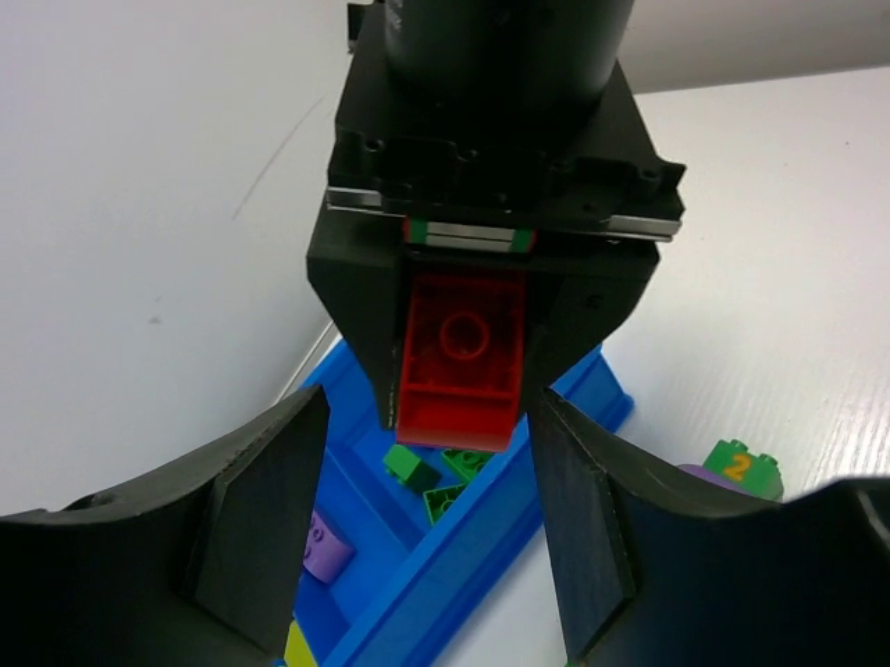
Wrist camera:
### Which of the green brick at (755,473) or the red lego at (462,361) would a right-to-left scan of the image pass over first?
the green brick

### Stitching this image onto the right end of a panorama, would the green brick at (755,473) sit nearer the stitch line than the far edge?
no

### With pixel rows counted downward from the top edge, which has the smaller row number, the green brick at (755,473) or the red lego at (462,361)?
the red lego

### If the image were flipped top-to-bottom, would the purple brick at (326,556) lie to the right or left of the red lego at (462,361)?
left

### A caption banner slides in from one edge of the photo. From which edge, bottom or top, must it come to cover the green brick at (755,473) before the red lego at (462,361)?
bottom

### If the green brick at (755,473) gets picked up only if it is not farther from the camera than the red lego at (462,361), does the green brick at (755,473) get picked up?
no

